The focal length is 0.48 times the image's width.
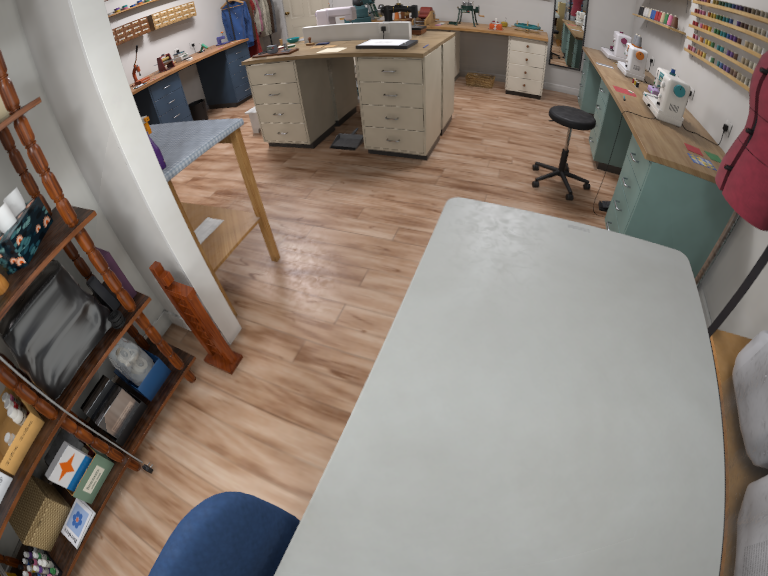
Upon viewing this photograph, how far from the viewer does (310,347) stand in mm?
1628

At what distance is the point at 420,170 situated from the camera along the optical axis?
2603mm

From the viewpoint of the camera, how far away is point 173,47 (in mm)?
3385

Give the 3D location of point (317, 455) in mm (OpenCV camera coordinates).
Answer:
(-252, 635, 1287)

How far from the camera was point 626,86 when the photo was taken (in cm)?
201.5

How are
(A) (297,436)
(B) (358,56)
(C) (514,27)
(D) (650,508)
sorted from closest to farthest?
1. (D) (650,508)
2. (A) (297,436)
3. (B) (358,56)
4. (C) (514,27)

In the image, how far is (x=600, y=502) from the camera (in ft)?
1.539

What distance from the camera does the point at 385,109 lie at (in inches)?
96.17

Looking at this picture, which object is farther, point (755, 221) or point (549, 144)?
point (549, 144)

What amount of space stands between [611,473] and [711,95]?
8.091 feet

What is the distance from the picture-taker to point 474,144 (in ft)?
9.417

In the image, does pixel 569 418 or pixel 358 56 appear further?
pixel 358 56

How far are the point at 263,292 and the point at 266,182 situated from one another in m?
1.174

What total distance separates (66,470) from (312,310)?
134.3cm

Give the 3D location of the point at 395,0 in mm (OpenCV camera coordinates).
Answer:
(151, -3771, 3822)

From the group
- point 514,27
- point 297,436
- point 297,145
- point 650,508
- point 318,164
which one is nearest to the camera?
point 650,508

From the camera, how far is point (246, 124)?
11.909 feet

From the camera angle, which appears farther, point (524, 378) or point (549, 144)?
point (549, 144)

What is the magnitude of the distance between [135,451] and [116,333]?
527 millimetres

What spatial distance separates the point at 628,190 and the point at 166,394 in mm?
2425

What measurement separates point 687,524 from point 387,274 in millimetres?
1667

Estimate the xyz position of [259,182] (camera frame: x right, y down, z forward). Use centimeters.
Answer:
(-96.5, -81.7, 267.3)

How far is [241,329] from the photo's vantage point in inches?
67.67
